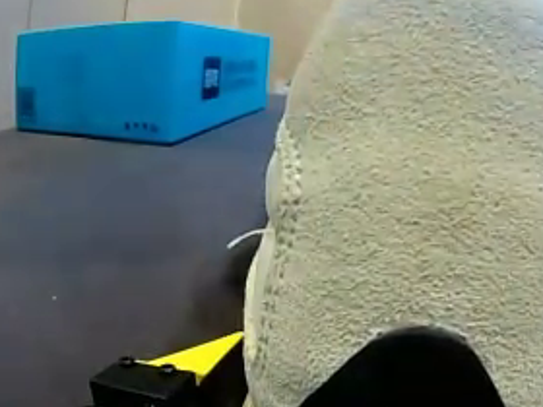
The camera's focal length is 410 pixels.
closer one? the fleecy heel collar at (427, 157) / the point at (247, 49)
The fleecy heel collar at (427, 157)
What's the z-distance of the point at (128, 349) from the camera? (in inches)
6 in
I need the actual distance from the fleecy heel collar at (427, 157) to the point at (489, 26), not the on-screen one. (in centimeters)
3 cm
